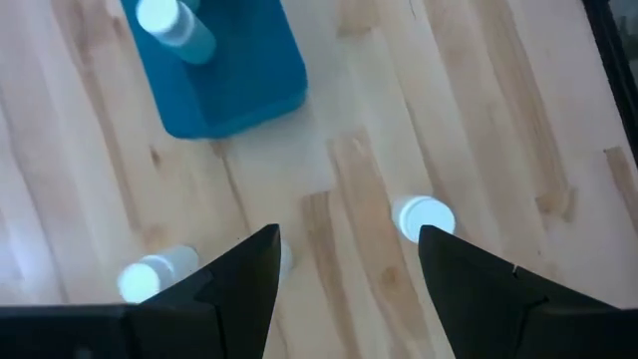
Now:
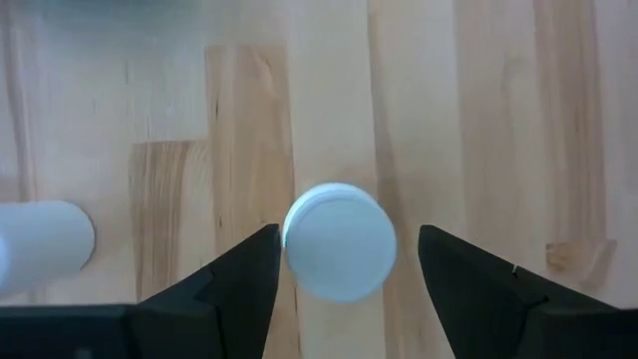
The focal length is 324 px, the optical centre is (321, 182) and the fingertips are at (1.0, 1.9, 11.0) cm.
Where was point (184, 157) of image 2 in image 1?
[327, 199]
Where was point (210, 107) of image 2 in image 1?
[334, 171]
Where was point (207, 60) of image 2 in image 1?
[327, 146]
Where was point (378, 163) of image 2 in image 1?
[430, 178]
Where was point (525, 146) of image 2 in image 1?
[510, 146]
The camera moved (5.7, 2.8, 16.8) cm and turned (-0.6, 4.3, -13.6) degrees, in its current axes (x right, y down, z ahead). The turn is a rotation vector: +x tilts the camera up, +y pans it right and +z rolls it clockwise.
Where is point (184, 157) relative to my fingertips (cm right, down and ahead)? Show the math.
Same point in image 1: (327, 199)
Lens distortion: small
Corrected for the turn = (327, 199) rotated by (0.6, -4.3, 13.6) degrees = (299, 194)
Disparity in x = 299 - 184 = 115 px
Pixels from centre = 299 - 321 = -22 px
Depth = (focal length · move right - pixels from centre · move ahead) / disparity = (324 · 5.7 - (-22) · 16.8) / 115 = (1846.8 - (-369.6)) / 115 = 2216.4 / 115 = 19.3 cm
Right of the camera = (x - centre x) · depth / focal length = (184 - 321) · 19.3 / 324 = -8.2 cm
Down from the camera = (y - centre y) · depth / focal length = (157 - 182) · 19.3 / 324 = -1.5 cm
From the fingertips = (right, down, depth) - fingertips = (-8.2, -1.5, 19.3) - (1.0, 1.9, 11.0) = (-9.2, -3.4, 8.3) cm
If I closed now, would that point be between the fingertips? no
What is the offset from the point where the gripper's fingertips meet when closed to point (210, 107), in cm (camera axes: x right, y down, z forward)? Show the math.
Same point in image 1: (334, 171)
Lens distortion: small
Corrected for the turn = (334, 171) rotated by (0.6, -4.3, 13.6) degrees = (313, 168)
Disparity in x = 313 - 210 = 103 px
Pixels from centre = 313 - 321 = -8 px
Depth = (focal length · move right - pixels from centre · move ahead) / disparity = (324 · 5.7 - (-8) · 16.8) / 103 = (1846.8 - (-134.4)) / 103 = 1981.2 / 103 = 19.2 cm
Right of the camera = (x - centre x) · depth / focal length = (210 - 321) · 19.2 / 324 = -6.6 cm
Down from the camera = (y - centre y) · depth / focal length = (107 - 182) · 19.2 / 324 = -4.4 cm
From the fingertips = (right, down, depth) - fingertips = (-6.6, -4.4, 19.2) - (1.0, 1.9, 11.0) = (-7.6, -6.3, 8.2) cm
If I closed now, would that point be between the fingertips? no
